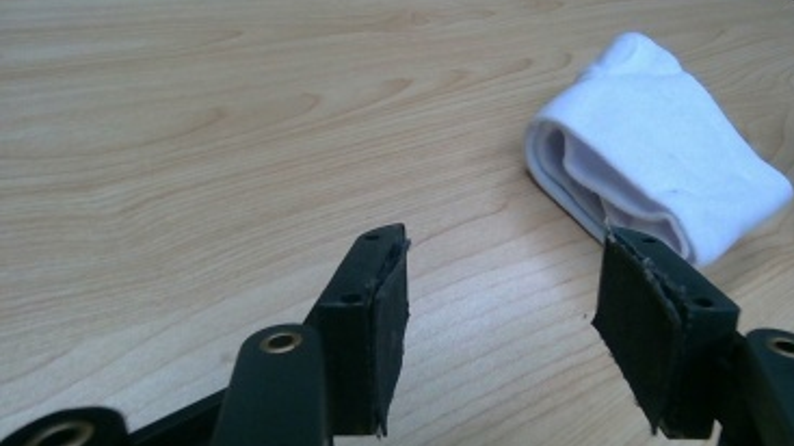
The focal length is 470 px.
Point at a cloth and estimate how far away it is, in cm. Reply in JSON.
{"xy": [641, 159], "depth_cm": 18.1}
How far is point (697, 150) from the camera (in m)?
0.195
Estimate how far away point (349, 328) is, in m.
0.073
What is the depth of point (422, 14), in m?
0.298
